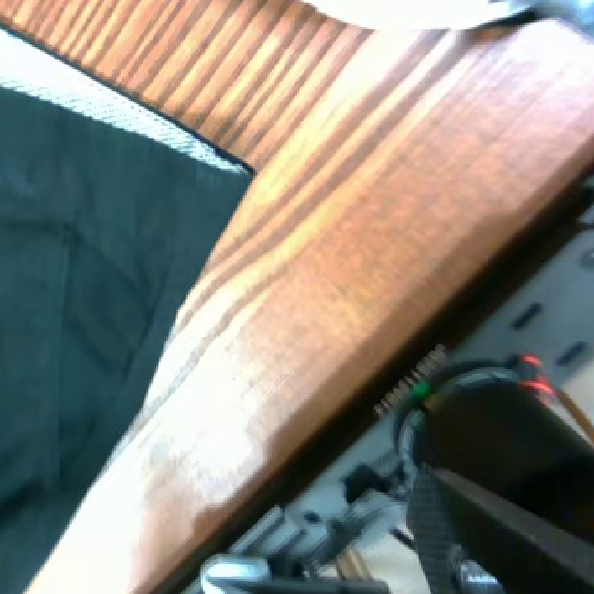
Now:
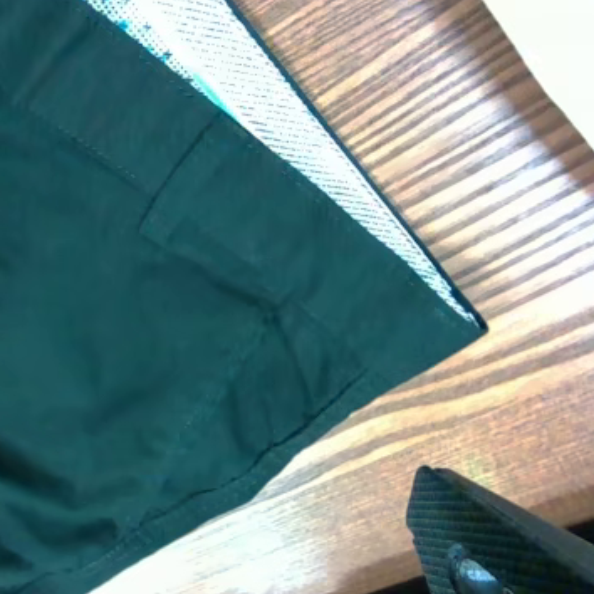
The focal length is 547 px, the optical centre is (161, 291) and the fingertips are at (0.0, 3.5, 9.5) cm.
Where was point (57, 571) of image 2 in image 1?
[10, 546]
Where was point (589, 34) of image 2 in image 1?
out of view
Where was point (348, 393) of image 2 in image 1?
[169, 278]
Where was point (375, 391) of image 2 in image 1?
[192, 268]
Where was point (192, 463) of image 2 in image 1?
[71, 396]
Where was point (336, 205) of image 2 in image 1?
[74, 112]
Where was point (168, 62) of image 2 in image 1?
out of view
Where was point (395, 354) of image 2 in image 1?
[188, 228]
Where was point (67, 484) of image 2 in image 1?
out of view
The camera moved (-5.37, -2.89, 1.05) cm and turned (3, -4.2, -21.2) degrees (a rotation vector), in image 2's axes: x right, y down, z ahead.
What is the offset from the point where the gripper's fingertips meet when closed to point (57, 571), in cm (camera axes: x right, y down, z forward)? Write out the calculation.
Match in image 1: (10, 546)
Lens distortion: small
Corrected for the turn = (10, 546) rotated by (-3, 4.2, 21.2) degrees = (-38, 509)
Parallax in x = -38 - 57 = -95 px
Pixels from centre = -38 - 161 = -199 px
Depth = (focal length * move right - pixels from centre * move ahead) / parallax = (547 * (-5.37) - (-199) * 1.05) / (-95) = (-2937.39 - (-208.95)) / (-95) = -2728.44 / (-95) = 28.7 cm
Right of the camera = (x - centre x) * depth / focal length = (57 - 161) * 28.7 / 547 = -5.5 cm
Down from the camera = (y - centre y) * depth / focal length = (571 - 291) * 28.7 / 547 = 14.7 cm
From the fingertips = (right, down, depth) - fingertips = (-5.5, 14.7, 28.7) - (0.0, 3.5, 9.5) = (-5.5, 11.2, 19.2) cm
Is that point where the fingertips would close? no
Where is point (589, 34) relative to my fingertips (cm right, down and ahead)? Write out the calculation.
Match in image 1: out of view, so can't triangulate
Depth by eye ~ 14.9 cm
Right of the camera ~ 11.9 cm
Down from the camera ~ -7.1 cm
From the fingertips = (right, down, depth) - fingertips = (11.9, -7.1, 14.9) - (0.0, 3.5, 9.5) = (11.9, -10.6, 5.4) cm
Is that point where the fingertips would close? no
